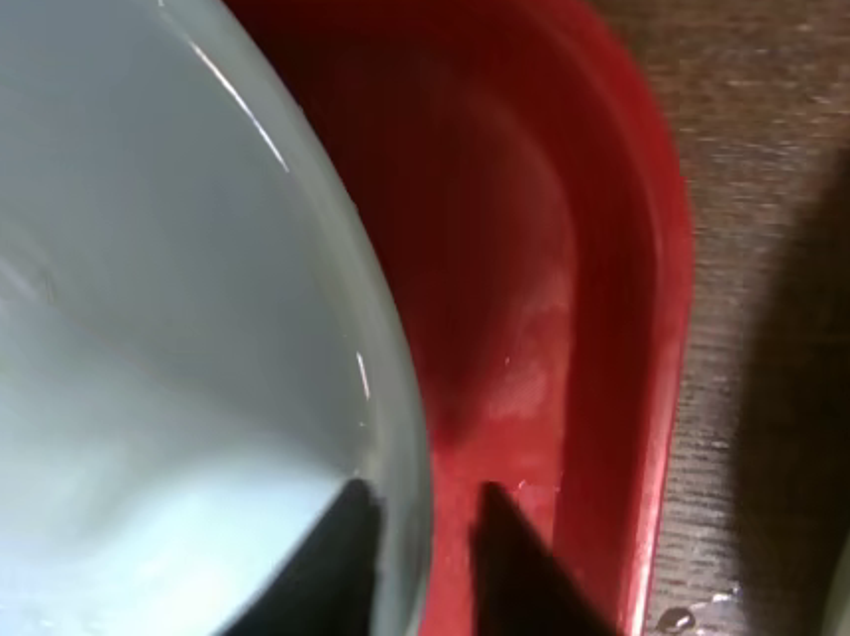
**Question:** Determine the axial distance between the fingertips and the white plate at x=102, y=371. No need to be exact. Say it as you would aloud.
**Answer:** two centimetres

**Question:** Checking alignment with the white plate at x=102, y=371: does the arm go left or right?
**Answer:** left

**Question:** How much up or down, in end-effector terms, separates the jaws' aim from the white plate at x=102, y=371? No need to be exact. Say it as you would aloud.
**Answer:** one centimetre up

